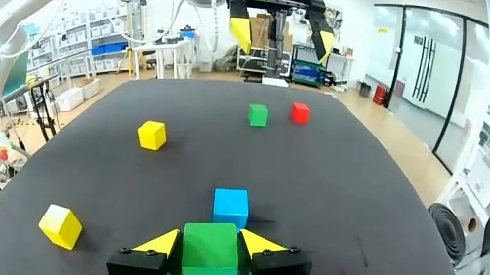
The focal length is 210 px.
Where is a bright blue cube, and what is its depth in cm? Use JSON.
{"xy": [230, 205], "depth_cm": 17.7}
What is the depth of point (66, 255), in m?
0.143
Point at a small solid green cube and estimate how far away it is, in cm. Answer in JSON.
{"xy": [209, 257], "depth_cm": 9.3}
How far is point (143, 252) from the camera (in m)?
0.076
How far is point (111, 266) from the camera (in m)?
0.063
